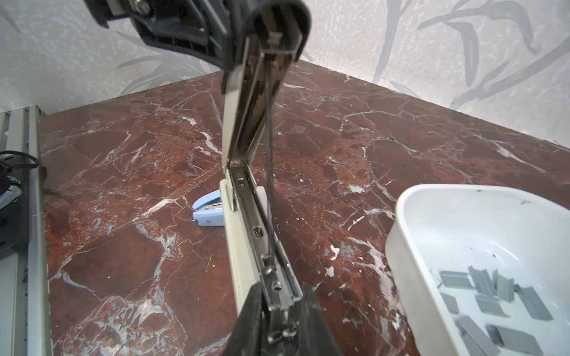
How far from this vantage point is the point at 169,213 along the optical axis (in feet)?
0.838

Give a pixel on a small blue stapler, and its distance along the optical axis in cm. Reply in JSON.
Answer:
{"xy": [208, 209], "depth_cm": 23.0}

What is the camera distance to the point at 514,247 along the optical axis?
210 millimetres

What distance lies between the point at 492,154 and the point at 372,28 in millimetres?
410

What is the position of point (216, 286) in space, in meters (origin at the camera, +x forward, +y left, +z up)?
(0.197, 0.060, -0.098)

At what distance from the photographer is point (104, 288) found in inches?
7.65

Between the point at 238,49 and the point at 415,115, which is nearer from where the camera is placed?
the point at 238,49

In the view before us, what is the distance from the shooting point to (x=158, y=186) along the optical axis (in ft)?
0.944

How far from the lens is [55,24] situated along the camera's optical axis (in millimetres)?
418

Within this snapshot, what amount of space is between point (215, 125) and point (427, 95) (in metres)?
0.528

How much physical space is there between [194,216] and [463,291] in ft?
0.926

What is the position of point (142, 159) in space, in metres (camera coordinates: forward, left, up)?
(0.328, 0.221, 0.030)

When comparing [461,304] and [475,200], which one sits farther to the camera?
[475,200]

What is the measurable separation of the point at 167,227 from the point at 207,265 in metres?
0.074

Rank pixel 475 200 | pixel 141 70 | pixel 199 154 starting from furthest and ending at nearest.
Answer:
pixel 141 70 > pixel 199 154 > pixel 475 200

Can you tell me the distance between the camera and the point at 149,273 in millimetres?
205

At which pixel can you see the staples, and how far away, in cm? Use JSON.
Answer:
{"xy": [493, 296], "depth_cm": 18.8}

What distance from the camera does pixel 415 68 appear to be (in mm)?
509

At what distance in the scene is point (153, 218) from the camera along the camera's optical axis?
0.822 feet
